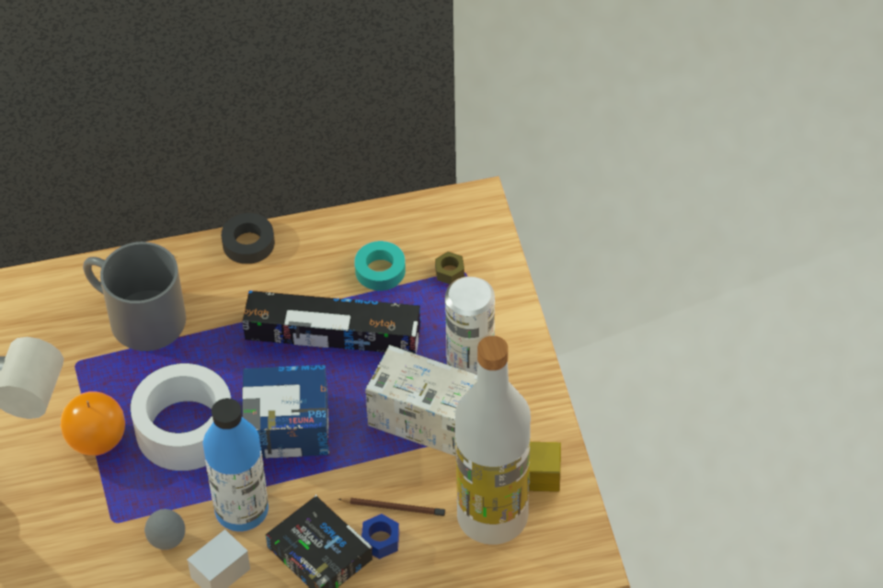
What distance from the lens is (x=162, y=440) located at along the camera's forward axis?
2531 millimetres

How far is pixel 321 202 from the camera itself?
3222 millimetres

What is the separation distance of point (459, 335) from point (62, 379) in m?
0.45

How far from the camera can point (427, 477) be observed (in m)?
2.56

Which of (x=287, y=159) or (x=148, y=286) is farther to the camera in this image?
(x=287, y=159)

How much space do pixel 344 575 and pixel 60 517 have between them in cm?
31.8

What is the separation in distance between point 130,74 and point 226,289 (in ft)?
1.25

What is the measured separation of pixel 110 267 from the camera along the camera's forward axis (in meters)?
2.64

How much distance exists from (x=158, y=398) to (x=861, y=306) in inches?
59.43

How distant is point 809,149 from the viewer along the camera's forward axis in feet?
12.94

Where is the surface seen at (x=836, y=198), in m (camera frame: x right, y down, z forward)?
(0.647, -0.156, 3.878)

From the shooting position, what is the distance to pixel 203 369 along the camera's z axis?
2587 millimetres

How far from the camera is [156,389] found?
2580mm

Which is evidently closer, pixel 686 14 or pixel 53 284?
pixel 53 284

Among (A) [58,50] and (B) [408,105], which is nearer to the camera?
(A) [58,50]

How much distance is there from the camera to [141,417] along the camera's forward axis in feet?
8.37

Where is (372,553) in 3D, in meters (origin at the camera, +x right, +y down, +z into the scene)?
(-0.073, 0.272, 2.482)
